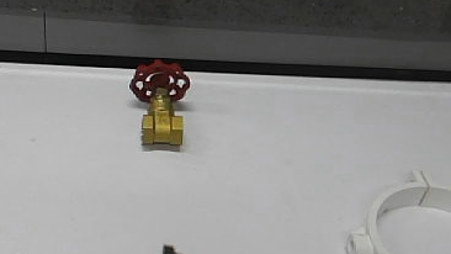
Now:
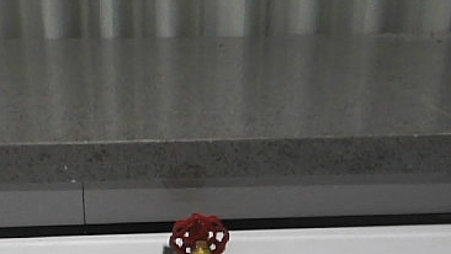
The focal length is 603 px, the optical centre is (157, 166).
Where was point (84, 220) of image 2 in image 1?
[45, 48]
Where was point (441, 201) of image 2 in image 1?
[402, 59]
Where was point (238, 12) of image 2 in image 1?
out of view
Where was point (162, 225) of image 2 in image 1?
[123, 59]
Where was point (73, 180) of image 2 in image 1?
[34, 8]
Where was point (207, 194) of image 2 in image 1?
[173, 33]
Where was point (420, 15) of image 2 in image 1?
out of view
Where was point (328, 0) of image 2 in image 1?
out of view
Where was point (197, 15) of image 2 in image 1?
out of view
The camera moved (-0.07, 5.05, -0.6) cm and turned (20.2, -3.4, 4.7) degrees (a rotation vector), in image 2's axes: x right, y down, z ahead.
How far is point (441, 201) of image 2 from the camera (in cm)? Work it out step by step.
Same point in image 1: (402, 59)
Lens distortion: small
With the camera's turn undone = (402, 59) rotated by (-20.2, 3.4, -4.7) degrees = (442, 252)
Parallax in y = 252 − 201 = 51 px
Pixels from centre = 252 − 166 = 86 px
Depth = (focal length × move down − pixels from centre × move ahead) / parallax = (603 × 5.05 − 86 × (-0.6)) / 51 = (3045.15 − (-51.6)) / 51 = 3096.75 / 51 = 60.7 cm
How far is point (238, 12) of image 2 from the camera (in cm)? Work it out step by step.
Same point in image 1: out of view, so can't triangulate
Depth ≈ 106.7 cm
